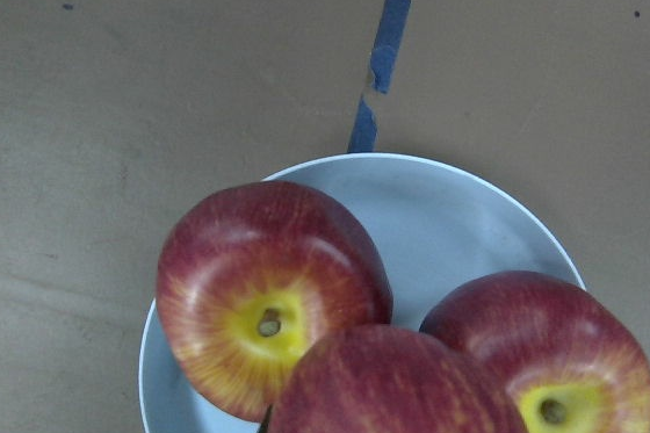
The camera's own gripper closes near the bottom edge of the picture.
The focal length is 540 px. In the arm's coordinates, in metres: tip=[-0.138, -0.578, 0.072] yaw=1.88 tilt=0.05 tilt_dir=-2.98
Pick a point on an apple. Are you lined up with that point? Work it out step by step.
Apple: at (269, 267)
Going straight down, the gripper lands at: (372, 359)
Error right in the image ≈ -0.033 m
Error up in the image ≈ 0.049 m
Image right, in the arm's axes = (cos(yaw), sin(yaw)) = (cos(1.88), sin(1.88)) = (-0.304, 0.953)
Image up, in the arm's axes = (-sin(yaw), cos(yaw)) = (-0.953, -0.304)
Move = error right * image right + error up * image up = -0.033 * (-0.304, 0.953) + 0.049 * (-0.953, -0.304) = (-0.037, -0.046) m
New position = tip + move = (-0.138, -0.578) + (-0.037, -0.046) = (-0.175, -0.624) m
Length of the move = sqrt((-0.037)^2 + (-0.046)^2) = 0.059 m
Lined up (within 0.02 m)? 0.059 >= 0.02, so no
